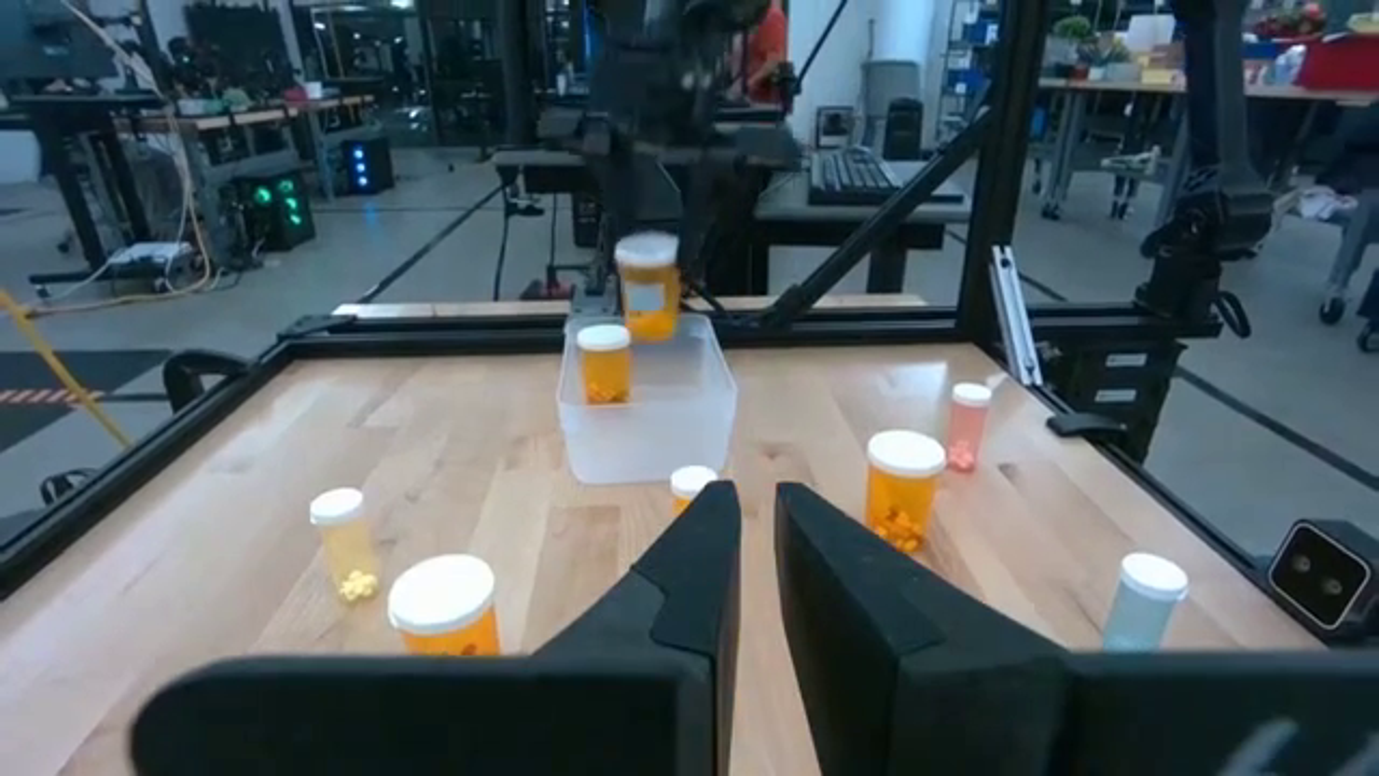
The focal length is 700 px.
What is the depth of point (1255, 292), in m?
3.333
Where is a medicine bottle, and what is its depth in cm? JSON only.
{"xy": [908, 460], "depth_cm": 40.6}
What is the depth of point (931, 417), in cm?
59.2
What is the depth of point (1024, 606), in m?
0.385
